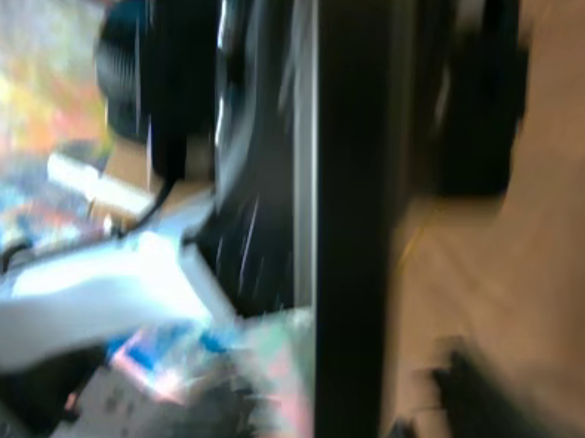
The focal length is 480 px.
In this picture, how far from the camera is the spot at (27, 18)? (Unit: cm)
Approx. 87 centimetres
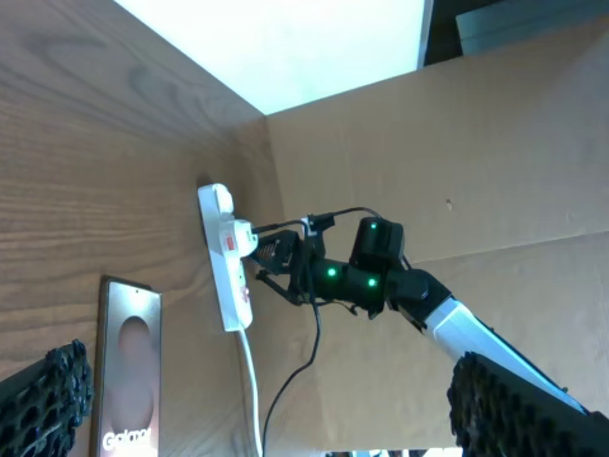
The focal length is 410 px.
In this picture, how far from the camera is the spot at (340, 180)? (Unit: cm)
Approx. 94 centimetres
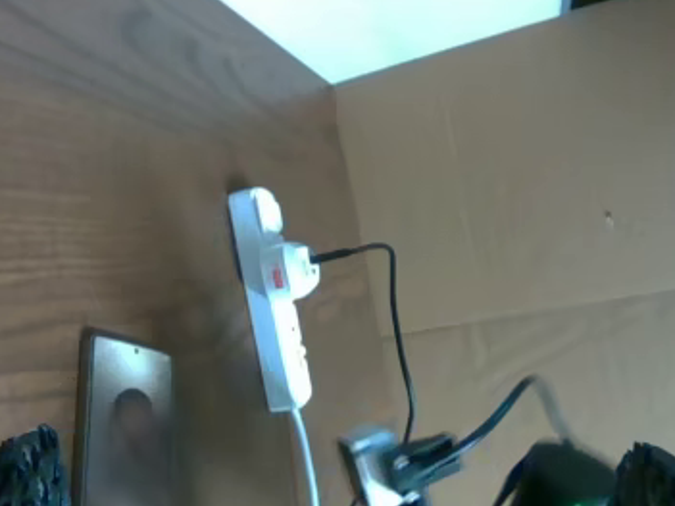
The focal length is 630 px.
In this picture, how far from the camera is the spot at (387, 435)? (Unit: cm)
Approx. 34 centimetres
